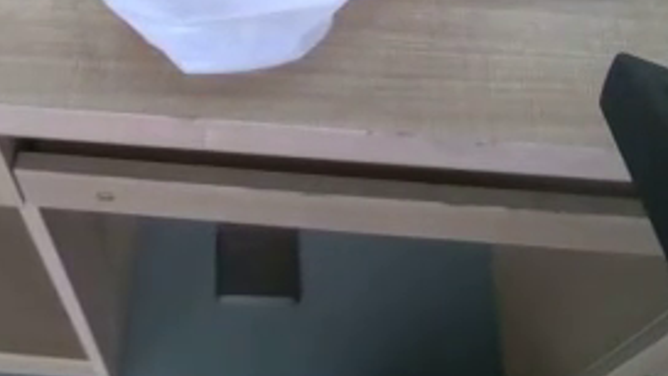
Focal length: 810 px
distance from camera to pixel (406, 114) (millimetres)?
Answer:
406 millimetres.
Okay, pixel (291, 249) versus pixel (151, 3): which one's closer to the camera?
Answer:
Pixel (151, 3).
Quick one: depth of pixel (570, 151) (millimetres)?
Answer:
414 millimetres.
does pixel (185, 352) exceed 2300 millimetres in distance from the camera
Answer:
No.
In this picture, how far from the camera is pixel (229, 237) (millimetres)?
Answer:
1098 millimetres.
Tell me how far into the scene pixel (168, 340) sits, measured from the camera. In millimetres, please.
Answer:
1019 millimetres.
